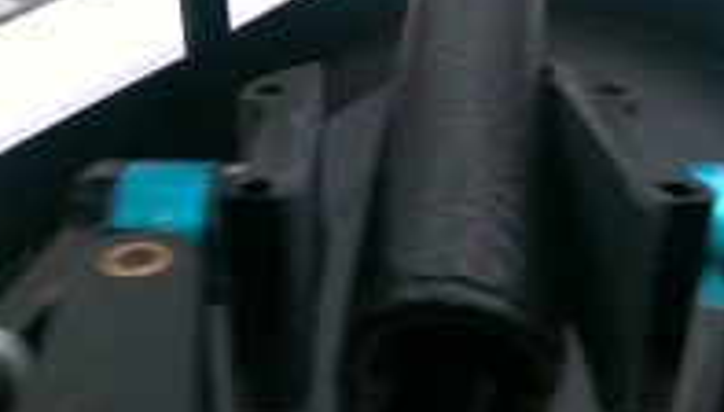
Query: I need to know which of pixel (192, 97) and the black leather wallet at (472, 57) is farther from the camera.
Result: Farther: pixel (192, 97)
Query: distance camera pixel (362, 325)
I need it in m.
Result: Around 0.079 m.
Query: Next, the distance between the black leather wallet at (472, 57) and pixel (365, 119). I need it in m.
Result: 0.134 m or so.
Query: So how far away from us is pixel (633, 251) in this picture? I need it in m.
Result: Its depth is about 0.080 m.
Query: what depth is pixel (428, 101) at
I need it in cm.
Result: 10.1 cm, roughly.
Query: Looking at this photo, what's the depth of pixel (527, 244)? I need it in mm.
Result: That's 86 mm.
